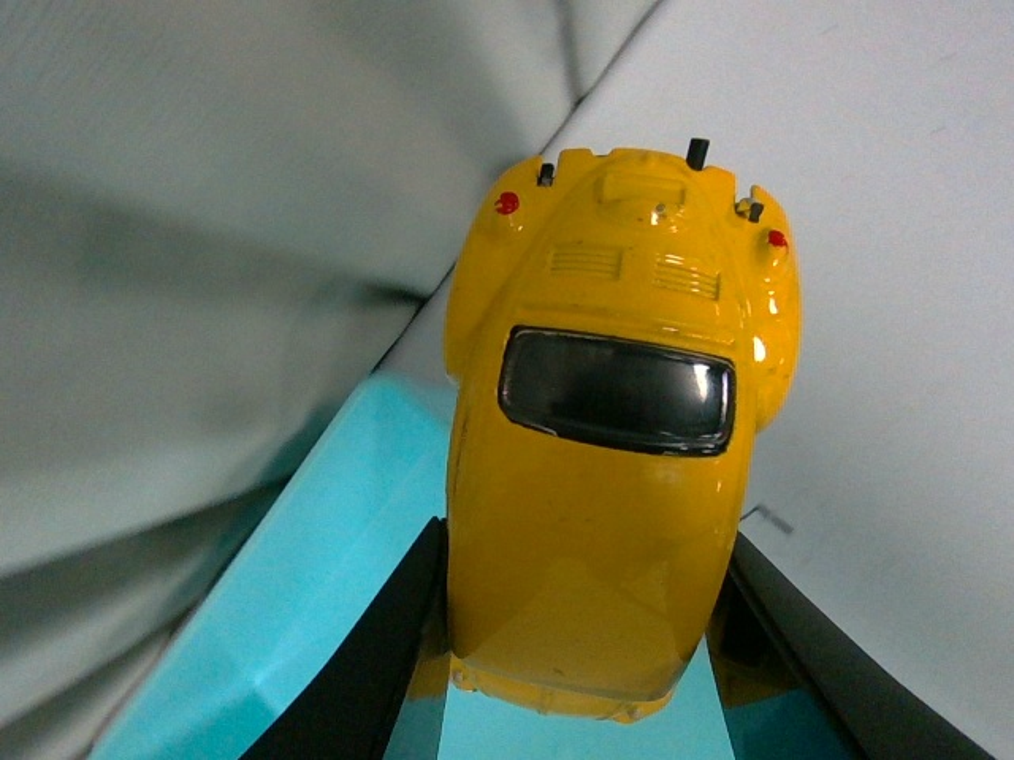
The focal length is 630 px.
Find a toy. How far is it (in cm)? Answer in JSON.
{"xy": [621, 339], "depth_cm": 7.1}
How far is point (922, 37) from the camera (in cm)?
27.6
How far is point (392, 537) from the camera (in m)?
0.325
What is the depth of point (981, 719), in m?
0.273
